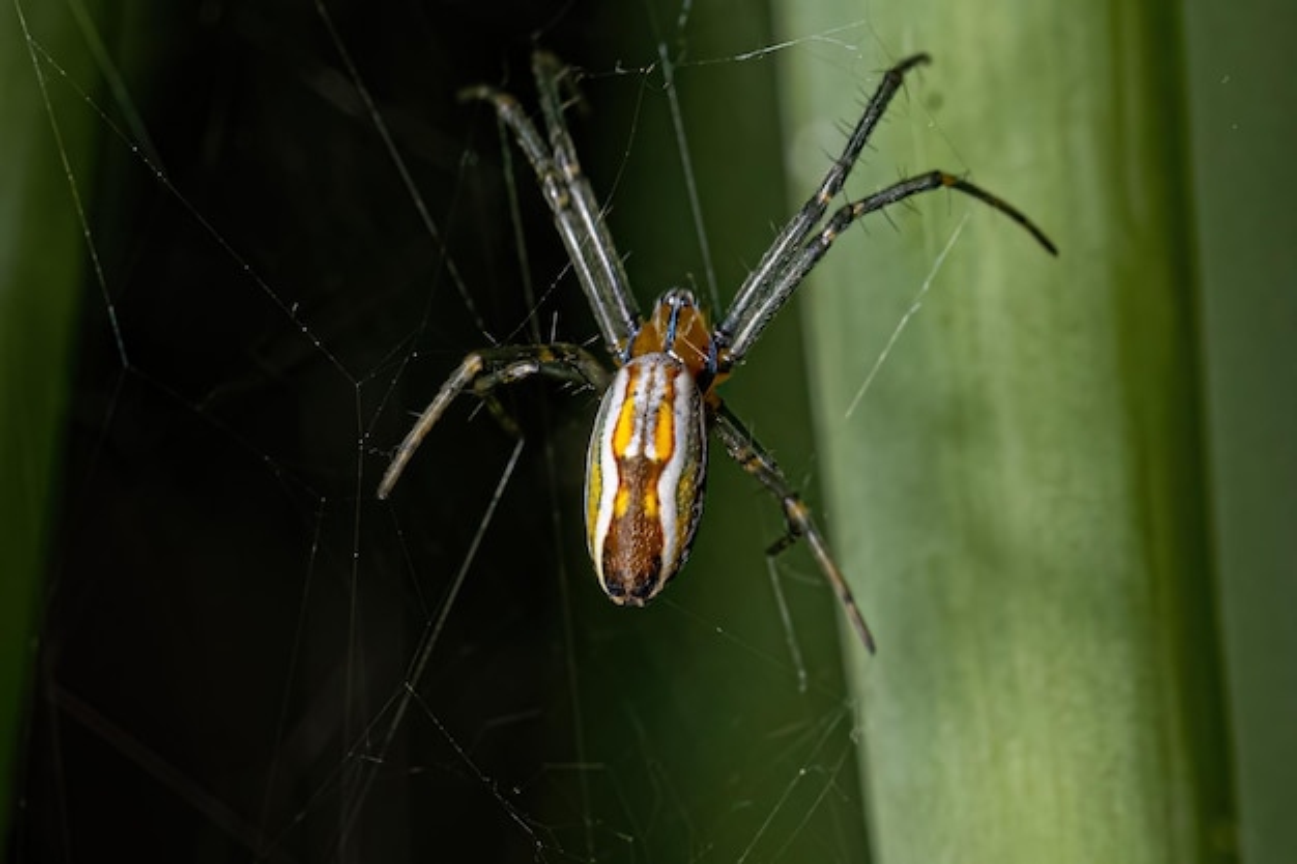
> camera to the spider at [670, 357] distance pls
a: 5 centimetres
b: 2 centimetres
a
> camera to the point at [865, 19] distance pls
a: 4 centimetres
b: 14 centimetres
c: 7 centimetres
a
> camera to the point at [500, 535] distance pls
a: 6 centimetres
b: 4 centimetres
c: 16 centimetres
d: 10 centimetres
a
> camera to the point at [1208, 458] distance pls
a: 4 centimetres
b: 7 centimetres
a
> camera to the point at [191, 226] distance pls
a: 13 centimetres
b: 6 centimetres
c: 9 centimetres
b
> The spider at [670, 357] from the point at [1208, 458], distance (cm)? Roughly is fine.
2 centimetres
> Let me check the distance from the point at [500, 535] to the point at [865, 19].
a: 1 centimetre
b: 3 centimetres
b
